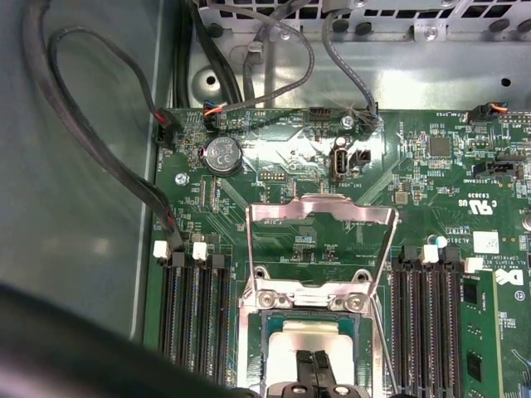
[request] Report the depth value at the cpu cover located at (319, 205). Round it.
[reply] 5in.
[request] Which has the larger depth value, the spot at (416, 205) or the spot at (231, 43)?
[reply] The spot at (231, 43).
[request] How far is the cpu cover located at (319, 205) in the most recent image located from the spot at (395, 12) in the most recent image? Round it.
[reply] 6in.
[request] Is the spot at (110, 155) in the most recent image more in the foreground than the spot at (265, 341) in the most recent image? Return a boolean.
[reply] True
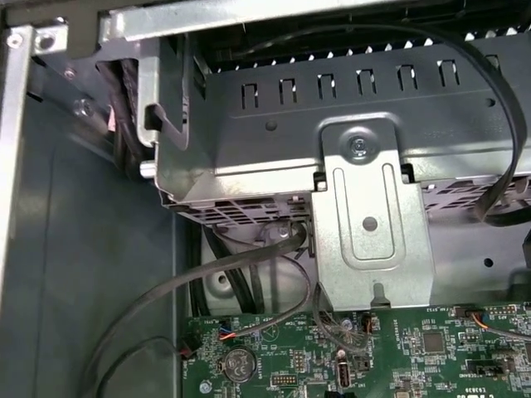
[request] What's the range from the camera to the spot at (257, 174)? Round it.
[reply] 6in.
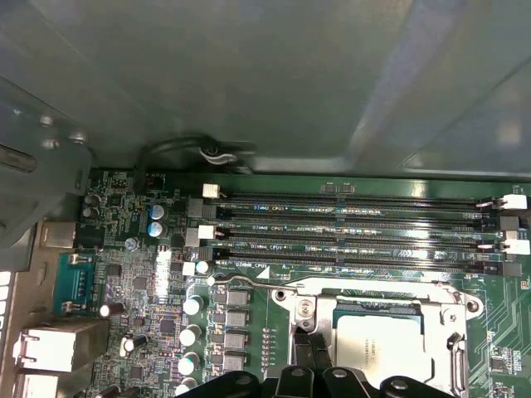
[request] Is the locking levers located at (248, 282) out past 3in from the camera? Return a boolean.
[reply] True
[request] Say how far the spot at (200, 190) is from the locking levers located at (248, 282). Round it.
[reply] 2in.
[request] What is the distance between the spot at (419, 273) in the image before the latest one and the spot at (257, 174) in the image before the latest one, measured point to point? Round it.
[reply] 3in.
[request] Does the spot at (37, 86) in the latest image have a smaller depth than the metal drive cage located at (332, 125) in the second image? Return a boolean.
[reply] True
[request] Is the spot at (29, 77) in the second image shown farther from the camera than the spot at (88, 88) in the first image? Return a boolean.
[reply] False
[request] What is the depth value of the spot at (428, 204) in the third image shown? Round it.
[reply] 7in.
